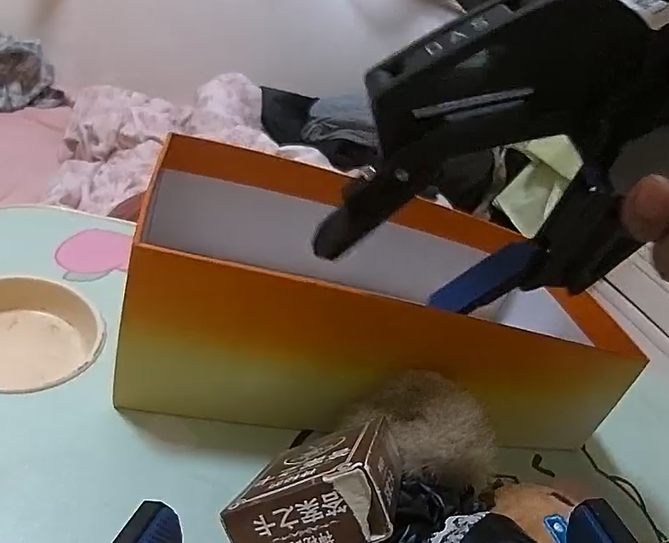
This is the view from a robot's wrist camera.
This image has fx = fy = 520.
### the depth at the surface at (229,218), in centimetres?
About 27.8 cm.

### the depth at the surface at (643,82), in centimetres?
About 13.8 cm.

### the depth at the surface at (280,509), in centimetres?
About 11.6 cm.

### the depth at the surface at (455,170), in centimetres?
About 121.5 cm.

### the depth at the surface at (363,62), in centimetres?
About 138.4 cm.

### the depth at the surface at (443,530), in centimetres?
About 13.0 cm.

